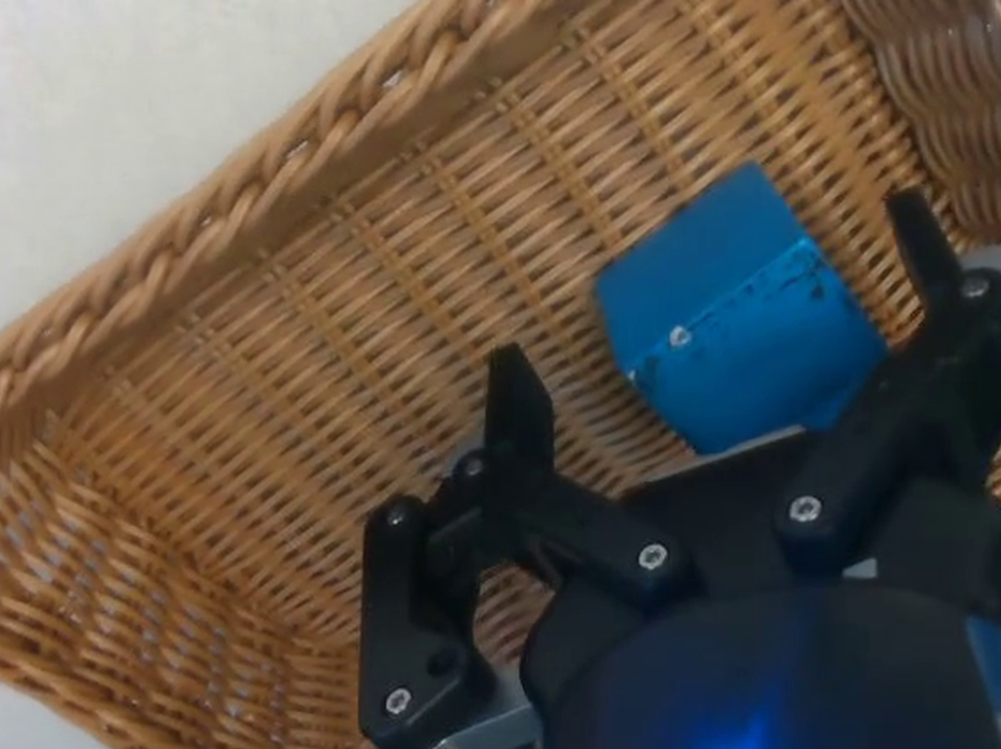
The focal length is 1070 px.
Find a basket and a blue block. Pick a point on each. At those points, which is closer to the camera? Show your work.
Basket: at (186, 432), depth ≈ 30.2 cm
Blue block: at (734, 326), depth ≈ 23.6 cm
Depths: 23.6 < 30.2
Closer: blue block
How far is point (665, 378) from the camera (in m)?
0.243
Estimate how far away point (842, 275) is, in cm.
29.5
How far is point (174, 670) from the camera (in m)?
0.316
